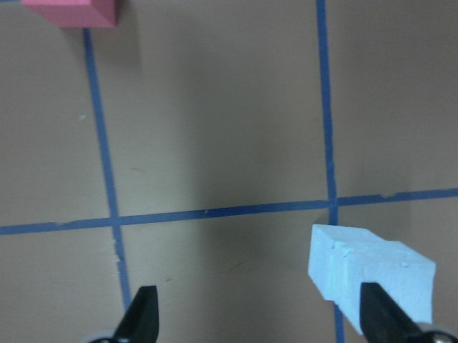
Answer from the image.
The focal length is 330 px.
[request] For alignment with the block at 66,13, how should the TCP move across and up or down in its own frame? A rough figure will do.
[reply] left: 16 cm / up: 18 cm
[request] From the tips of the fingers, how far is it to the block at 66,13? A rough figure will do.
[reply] 29 cm
